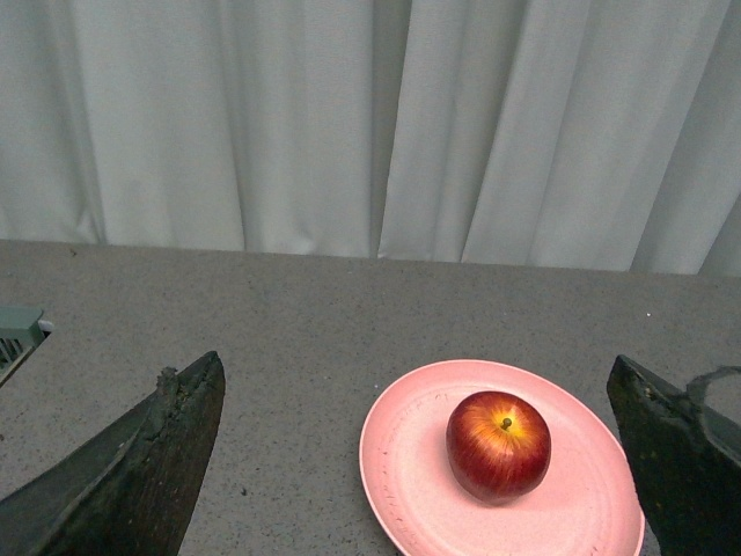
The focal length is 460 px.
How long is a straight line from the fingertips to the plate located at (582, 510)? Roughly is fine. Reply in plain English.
Straight-line range from the fingertips to the plate located at (582, 510): 35 centimetres.
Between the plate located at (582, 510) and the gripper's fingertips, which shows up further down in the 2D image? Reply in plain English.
In the 2D image, the plate located at (582, 510) appears further down.
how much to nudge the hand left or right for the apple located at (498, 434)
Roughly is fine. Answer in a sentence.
Relative to the jaws, the side-to-side position of the apple located at (498, 434) is 9 centimetres right.
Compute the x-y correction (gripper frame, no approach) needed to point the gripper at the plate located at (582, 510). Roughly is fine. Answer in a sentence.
To line the gripper up with the plate located at (582, 510) in its own frame, it should move 16 centimetres right and 27 centimetres down.
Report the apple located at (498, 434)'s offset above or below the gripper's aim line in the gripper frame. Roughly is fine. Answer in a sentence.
The up/down move of the end effector in its own frame that lines it up with the apple located at (498, 434) is 20 centimetres down.
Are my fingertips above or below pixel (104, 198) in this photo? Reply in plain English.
In the photo, the fingertips are below pixel (104, 198).
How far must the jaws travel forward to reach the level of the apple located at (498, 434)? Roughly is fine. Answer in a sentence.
The approach depth from the fingertips to the apple located at (498, 434) is about 16 centimetres.
